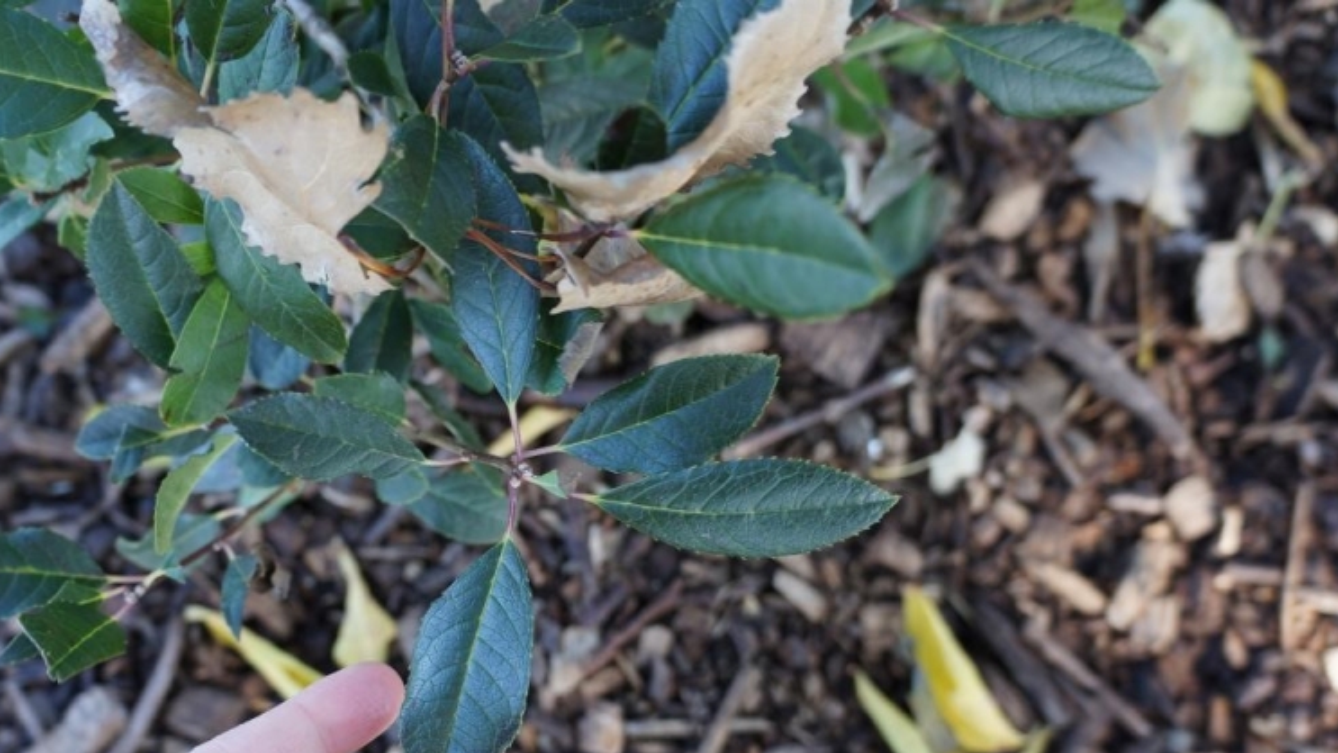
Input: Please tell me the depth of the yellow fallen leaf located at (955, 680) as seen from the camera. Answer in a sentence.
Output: The distance from the camera to the yellow fallen leaf located at (955, 680) is 49.6 cm.
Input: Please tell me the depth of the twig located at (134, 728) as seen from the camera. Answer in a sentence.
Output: The distance from the camera to the twig located at (134, 728) is 50.1 cm.
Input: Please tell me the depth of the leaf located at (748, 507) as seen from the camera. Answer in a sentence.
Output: The distance from the camera to the leaf located at (748, 507) is 30.4 cm.
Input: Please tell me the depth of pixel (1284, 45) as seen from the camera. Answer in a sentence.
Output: The distance from the camera to pixel (1284, 45) is 54.5 cm.
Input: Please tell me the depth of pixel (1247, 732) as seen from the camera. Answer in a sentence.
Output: The distance from the camera to pixel (1247, 732) is 51.5 cm.
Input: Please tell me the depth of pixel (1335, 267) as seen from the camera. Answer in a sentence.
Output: The distance from the camera to pixel (1335, 267) is 53.7 cm.
